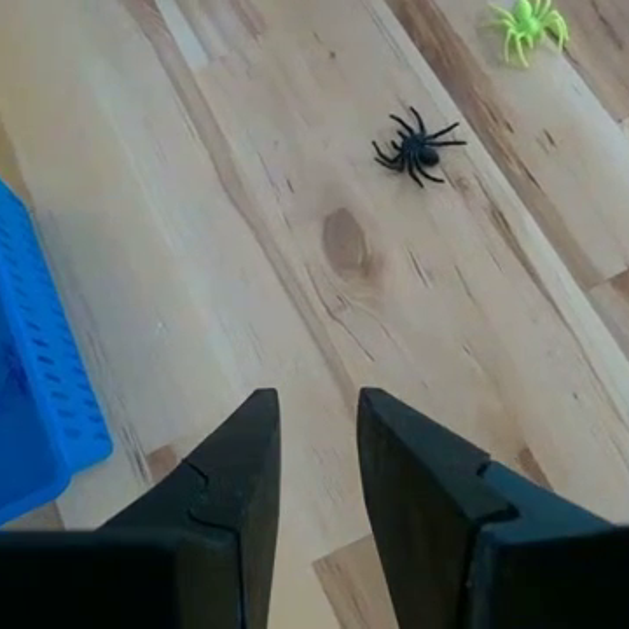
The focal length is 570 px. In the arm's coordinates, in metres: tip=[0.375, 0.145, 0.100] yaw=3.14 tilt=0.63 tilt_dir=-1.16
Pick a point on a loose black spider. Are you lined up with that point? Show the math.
Loose black spider: pixel (416, 144)
Going straight down, the gripper lands at: (381, 424)
Error right in the picture ≈ 0.019 m
Error up in the picture ≈ 0.110 m
Picture right, in the arm's axes = (cos(yaw), sin(yaw)) = (cos(3.14), sin(3.14)) = (-1.000, 0.002)
Picture up, in the arm's axes = (-sin(yaw), cos(yaw)) = (-0.002, -1.000)
Move = error right × picture right + error up × picture up = 0.019 × (-1.000, 0.002) + 0.110 × (-0.002, -1.000) = (-0.019, -0.110) m
Goal = tip + move = (0.375, 0.145) + (-0.019, -0.110) = (0.356, 0.035) m
Distance to move = √((-0.019)² + (-0.110)²) = 0.112 m
Lined up (within 0.02 m)? 0.112 ≥ 0.02, so no
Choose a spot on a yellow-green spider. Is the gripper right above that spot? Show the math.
Yellow-green spider: pixel (525, 27)
Going straight down, the gripper lands at: (381, 424)
Error right in the picture ≈ 0.063 m
Error up in the picture ≈ 0.155 m
Picture right, in the arm's axes = (cos(yaw), sin(yaw)) = (cos(3.14), sin(3.14)) = (-1.000, 0.002)
Picture up, in the arm's axes = (-sin(yaw), cos(yaw)) = (-0.002, -1.000)
Move = error right × picture right + error up × picture up = 0.063 × (-1.000, 0.002) + 0.155 × (-0.002, -1.000) = (-0.063, -0.155) m
Goal = tip + move = (0.375, 0.145) + (-0.063, -0.155) = (0.312, -0.010) m
Distance to move = √((-0.063)² + (-0.155)²) = 0.167 m
Lined up (within 0.02 m)? 0.167 ≥ 0.02, so no
